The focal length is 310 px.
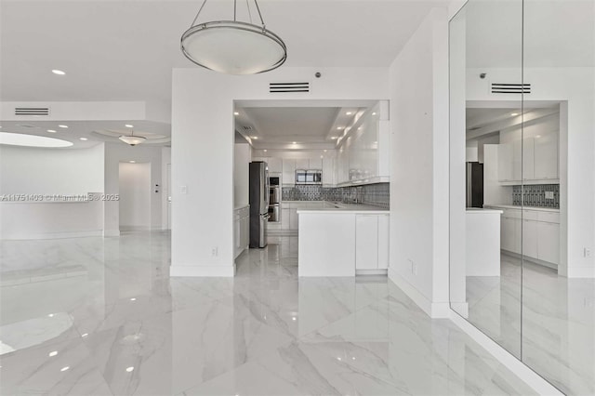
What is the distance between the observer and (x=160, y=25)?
3010 mm

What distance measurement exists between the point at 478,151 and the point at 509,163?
443 mm

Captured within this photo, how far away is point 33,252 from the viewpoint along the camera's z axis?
5.89 metres

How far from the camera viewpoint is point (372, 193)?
233 inches

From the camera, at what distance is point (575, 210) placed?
1.51 meters

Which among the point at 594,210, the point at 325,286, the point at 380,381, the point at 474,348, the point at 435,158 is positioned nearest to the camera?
the point at 594,210

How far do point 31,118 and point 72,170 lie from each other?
4508 millimetres

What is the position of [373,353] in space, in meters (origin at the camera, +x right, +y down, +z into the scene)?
(0.51, 1.05, 2.09)

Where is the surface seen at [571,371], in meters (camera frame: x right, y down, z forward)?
(1.41, 0.90, 1.60)

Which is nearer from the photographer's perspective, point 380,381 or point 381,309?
point 380,381

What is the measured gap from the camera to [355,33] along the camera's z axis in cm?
316

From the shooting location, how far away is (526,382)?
5.82 ft

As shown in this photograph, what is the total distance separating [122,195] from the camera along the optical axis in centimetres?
987

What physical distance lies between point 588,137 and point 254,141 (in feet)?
24.2

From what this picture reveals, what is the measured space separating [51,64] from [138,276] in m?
2.93

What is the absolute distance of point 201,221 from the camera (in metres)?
4.05

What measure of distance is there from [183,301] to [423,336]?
7.38ft

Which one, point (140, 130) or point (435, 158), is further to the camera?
point (140, 130)

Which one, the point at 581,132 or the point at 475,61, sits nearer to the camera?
the point at 581,132

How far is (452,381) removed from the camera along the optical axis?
69.7 inches

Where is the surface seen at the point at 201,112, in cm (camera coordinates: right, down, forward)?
(-126, -112, 405)

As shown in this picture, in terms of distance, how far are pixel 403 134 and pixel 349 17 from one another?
1344 millimetres

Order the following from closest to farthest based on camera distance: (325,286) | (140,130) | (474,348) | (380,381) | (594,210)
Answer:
(594,210) < (380,381) < (474,348) < (325,286) < (140,130)
